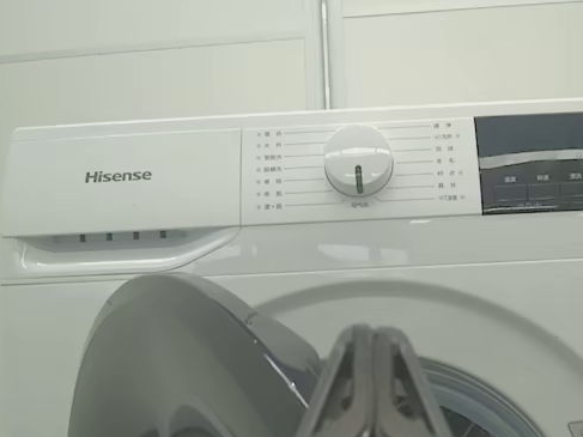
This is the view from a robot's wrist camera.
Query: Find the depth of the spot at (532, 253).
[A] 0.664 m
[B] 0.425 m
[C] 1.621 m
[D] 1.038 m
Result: B
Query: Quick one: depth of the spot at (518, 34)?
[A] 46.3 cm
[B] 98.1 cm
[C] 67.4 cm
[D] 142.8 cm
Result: B
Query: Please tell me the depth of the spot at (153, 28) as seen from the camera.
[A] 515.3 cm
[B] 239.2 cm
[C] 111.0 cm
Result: C
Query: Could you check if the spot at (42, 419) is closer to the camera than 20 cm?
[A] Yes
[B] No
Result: B
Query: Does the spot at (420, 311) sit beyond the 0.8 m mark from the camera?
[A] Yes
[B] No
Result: B
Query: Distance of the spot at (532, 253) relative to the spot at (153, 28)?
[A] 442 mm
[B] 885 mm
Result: B
